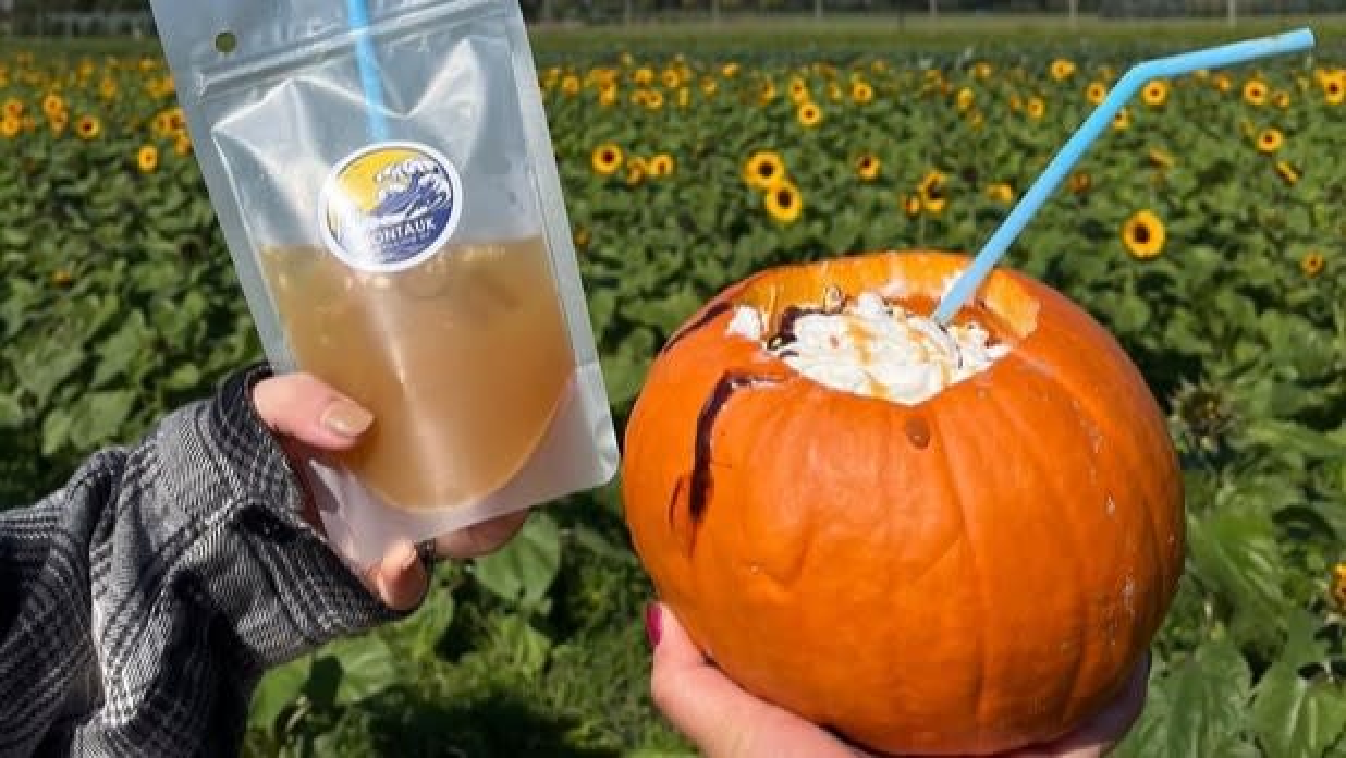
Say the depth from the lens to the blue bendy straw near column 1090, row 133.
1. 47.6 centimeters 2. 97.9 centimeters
2. 97.9 centimeters
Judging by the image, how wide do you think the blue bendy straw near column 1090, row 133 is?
0.6 centimeters
